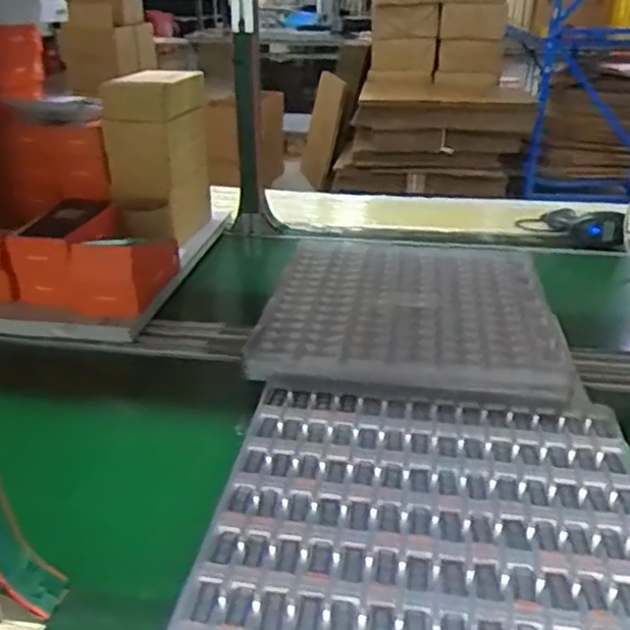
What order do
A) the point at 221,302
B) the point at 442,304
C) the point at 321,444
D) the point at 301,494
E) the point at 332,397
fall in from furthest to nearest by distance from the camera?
the point at 221,302 → the point at 442,304 → the point at 332,397 → the point at 321,444 → the point at 301,494

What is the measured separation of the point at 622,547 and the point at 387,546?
20.1cm

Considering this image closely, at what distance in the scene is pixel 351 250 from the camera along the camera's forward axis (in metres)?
1.07

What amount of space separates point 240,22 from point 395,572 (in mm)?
969

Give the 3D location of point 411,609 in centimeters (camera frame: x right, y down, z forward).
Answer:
(7.5, 22.8, 51.1)

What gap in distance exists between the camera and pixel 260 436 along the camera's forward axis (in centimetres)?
70.1

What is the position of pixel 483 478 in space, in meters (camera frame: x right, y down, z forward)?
(0.164, 0.159, 0.641)

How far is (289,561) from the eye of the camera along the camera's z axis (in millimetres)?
559

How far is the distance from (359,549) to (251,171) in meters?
0.88

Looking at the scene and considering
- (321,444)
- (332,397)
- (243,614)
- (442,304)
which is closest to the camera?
(243,614)

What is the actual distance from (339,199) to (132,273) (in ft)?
2.77

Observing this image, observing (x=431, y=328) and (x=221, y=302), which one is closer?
(x=431, y=328)

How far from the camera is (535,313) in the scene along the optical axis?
87.0 cm

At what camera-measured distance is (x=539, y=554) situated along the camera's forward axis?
56.0 centimetres

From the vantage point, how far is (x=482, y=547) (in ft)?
1.86

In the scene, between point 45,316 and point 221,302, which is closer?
point 45,316

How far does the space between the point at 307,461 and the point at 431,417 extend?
0.15 metres

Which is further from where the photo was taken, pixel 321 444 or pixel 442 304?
pixel 442 304

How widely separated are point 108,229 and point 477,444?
0.71 m

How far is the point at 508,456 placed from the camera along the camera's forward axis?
0.67m

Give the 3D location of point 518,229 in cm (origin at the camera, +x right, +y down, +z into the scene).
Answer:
(43.3, -18.1, 140.4)

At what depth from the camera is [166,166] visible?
112.9 cm

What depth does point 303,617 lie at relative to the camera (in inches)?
19.86
